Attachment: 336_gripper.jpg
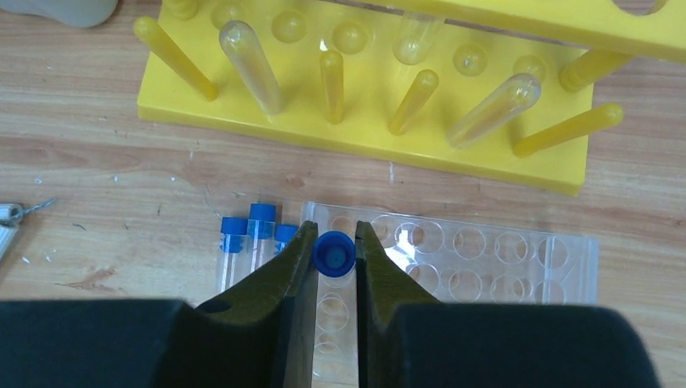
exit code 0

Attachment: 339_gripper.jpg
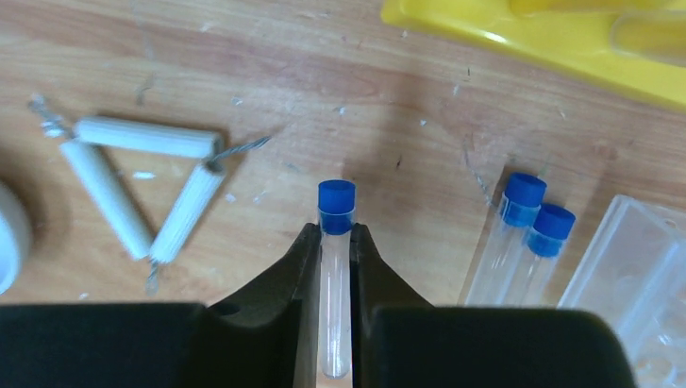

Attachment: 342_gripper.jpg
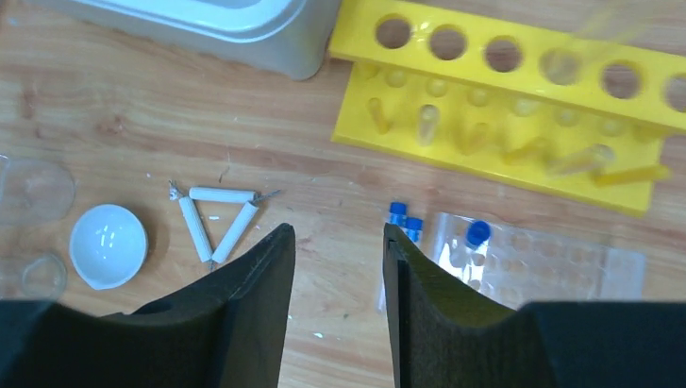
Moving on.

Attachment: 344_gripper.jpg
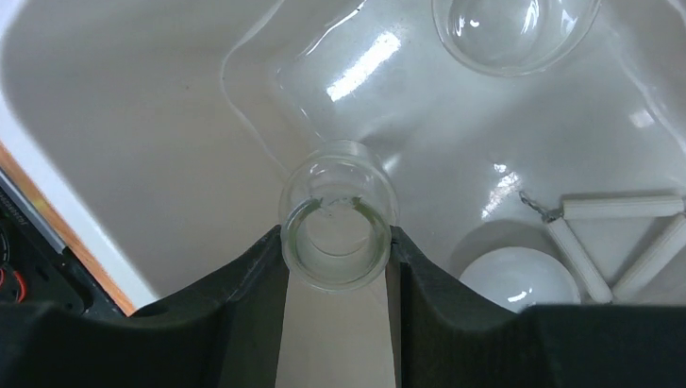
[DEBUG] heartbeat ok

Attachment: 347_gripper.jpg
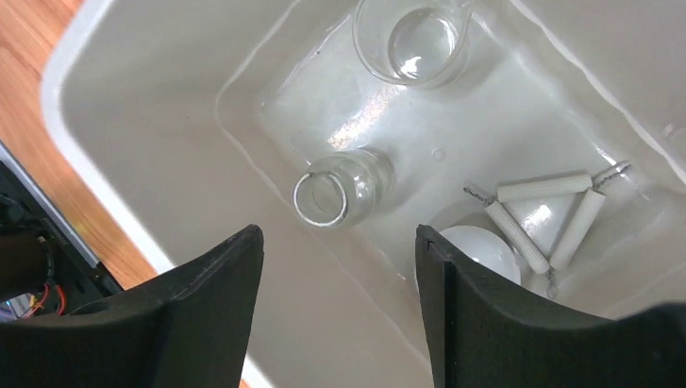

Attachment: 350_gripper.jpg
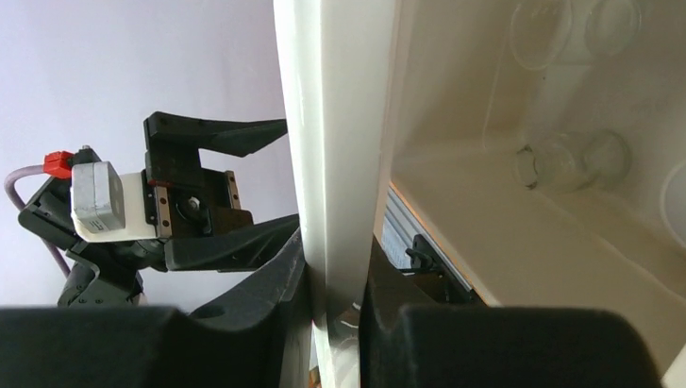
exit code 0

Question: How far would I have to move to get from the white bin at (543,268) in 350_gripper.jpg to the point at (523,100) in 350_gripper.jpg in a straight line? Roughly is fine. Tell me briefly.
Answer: Estimated: 18 centimeters.

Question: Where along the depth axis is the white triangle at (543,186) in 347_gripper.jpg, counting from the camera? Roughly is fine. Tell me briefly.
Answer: 25 centimeters.

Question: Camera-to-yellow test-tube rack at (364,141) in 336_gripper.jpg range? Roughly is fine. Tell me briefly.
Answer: 20 centimeters or so.

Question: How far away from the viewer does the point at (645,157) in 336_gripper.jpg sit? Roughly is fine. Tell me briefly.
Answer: Estimated at 22 centimeters.

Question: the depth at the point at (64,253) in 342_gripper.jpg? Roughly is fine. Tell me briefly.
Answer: About 35 centimeters from the camera.

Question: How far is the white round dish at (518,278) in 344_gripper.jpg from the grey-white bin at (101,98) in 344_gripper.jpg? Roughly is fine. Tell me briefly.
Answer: Close to 23 centimeters.

